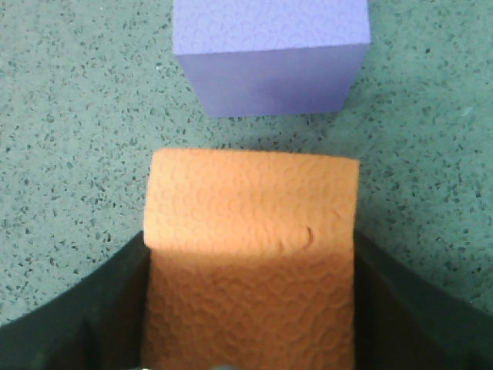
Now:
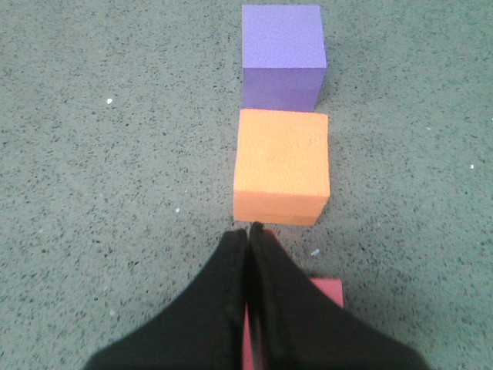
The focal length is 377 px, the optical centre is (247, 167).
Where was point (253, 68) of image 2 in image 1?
[195, 54]
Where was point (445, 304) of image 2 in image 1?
out of view
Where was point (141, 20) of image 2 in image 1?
out of view
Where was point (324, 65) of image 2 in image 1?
[365, 40]
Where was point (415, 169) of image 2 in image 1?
out of view
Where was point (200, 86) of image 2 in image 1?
[133, 65]
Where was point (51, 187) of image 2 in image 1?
out of view
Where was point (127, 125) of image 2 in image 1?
[8, 148]
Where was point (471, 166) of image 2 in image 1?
out of view
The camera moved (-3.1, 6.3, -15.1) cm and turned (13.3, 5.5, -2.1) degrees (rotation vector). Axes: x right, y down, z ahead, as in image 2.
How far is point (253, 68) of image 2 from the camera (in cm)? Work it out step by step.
In image 1: (195, 54)
Lens distortion: small
Corrected for the turn = (195, 54) rotated by (-13.3, -5.5, 2.1) degrees = (163, 141)
Shift in x = 163 − 253 = -90 px
Pixels from centre = 163 − 247 = -84 px
Depth = (focal length × move right − pixels from centre × move ahead) ÷ shift = (377 × (-3.1) − (-84) × (-15.1)) ÷ (-90) = (-1168.7 − 1268.4) ÷ (-90) = -2437.1 ÷ (-90) = 27.1 cm
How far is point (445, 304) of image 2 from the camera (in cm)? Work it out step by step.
In image 1: out of view, so can't triangulate
Estimated depth ≈ 26.1 cm
